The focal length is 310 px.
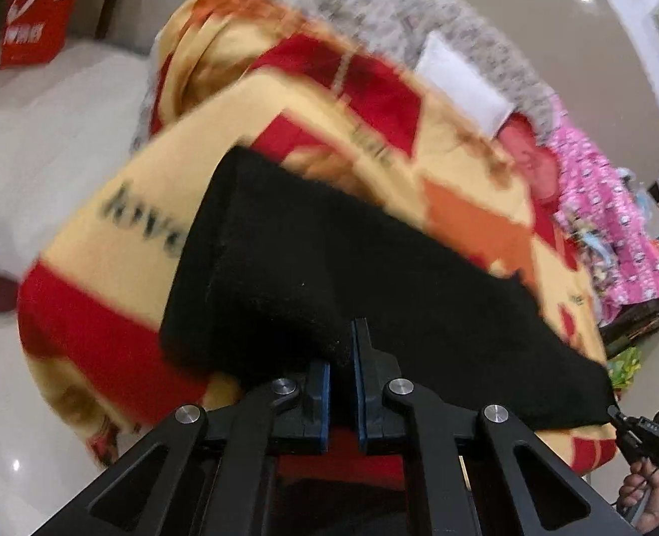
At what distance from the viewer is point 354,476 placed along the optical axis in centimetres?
13.5

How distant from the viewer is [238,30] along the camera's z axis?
1.092ft

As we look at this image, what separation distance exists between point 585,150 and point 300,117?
1.65 meters

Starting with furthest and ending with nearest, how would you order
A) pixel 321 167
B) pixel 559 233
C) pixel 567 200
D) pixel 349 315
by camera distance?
pixel 567 200
pixel 559 233
pixel 321 167
pixel 349 315

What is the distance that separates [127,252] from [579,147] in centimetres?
175.7

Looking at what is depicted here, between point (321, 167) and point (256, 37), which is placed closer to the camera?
point (321, 167)

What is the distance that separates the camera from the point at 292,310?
0.10 meters

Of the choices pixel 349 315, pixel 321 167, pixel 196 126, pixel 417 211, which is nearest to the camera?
pixel 349 315

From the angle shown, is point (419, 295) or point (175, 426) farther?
point (419, 295)

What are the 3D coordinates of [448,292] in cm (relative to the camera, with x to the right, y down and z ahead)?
(8.2, 1.7, 20.1)

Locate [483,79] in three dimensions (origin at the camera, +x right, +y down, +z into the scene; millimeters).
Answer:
(554, -674, 857)

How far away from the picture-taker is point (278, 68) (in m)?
0.30

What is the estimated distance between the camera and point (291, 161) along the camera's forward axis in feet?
0.71

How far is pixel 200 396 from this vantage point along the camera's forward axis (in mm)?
111

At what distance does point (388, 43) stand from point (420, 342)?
0.98 metres

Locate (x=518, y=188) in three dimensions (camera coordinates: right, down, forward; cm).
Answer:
(32.2, -13.2, 44.1)

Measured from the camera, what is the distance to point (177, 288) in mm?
117

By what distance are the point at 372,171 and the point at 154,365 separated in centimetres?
24.0

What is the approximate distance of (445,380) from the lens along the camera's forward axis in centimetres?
17.0

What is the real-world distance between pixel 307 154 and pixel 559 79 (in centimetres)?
163.2

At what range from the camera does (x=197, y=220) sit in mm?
134

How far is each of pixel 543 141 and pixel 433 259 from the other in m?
1.28

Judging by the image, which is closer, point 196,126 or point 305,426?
point 305,426
